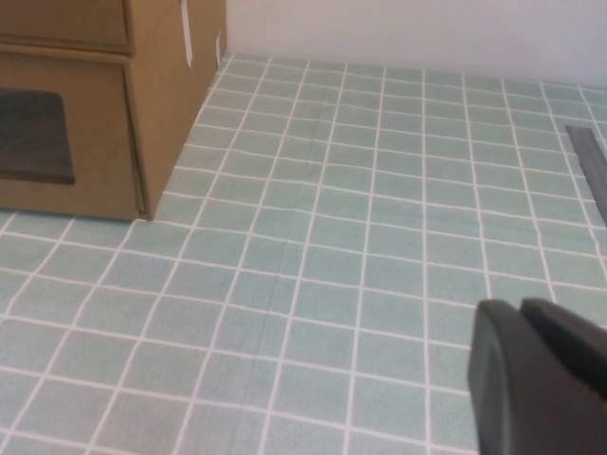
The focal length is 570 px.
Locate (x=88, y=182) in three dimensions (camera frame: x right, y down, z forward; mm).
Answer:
(-161, -40, 447)

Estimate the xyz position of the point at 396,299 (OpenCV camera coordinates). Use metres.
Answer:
(0.075, 0.048, 0.425)

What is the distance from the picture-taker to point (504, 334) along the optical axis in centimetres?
9.1

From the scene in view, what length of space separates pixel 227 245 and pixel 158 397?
14.4 cm

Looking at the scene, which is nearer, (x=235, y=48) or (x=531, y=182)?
(x=531, y=182)

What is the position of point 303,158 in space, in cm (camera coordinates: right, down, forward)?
(0.8, -7.4, 56.1)

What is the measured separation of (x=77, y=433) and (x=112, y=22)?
0.25 metres

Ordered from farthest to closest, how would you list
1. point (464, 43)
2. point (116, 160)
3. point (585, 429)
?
1. point (464, 43)
2. point (116, 160)
3. point (585, 429)

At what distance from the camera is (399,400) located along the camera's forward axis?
0.36 meters

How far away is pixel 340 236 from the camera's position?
47.5cm

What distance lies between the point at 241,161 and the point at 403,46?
0.998 ft

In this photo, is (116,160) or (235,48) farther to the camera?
(235,48)

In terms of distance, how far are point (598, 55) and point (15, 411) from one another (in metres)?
0.72

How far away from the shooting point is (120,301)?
40.7 centimetres

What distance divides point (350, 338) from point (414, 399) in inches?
2.33

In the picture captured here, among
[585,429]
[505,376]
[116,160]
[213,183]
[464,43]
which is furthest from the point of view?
[464,43]

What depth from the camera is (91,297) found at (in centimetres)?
40.9

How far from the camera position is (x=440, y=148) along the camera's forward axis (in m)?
0.59

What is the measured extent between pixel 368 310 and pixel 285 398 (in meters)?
0.10

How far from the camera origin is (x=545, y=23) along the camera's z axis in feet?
2.26

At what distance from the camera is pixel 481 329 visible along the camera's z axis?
110 mm

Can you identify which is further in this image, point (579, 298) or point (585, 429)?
point (579, 298)

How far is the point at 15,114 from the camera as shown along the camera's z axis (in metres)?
0.45
